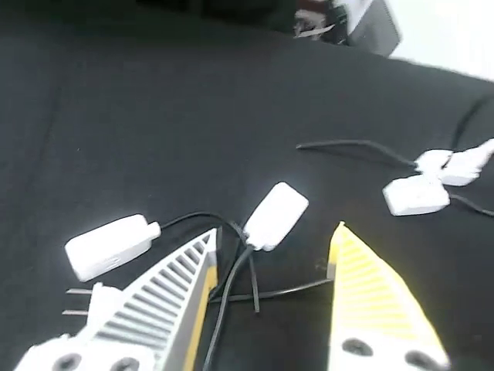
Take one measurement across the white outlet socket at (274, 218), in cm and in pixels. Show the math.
Real size ≈ 3.2 cm
Edge pixels: (257, 205), (289, 231)
Size in the image = √((289 - 257)² + (231 - 205)²) = 41 px
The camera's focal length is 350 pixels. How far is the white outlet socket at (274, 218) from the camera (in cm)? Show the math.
Distance = focal length × real size / size in the image = 350 × 3.2 / 41 = 27.3 cm
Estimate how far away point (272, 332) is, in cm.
24.9
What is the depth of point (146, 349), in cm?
7.3
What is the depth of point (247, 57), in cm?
38.8
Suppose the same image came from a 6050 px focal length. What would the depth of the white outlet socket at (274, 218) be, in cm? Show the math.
Distance = focal length × real size / size in the image = 6050 × 3.2 / 41 = 472.2 cm
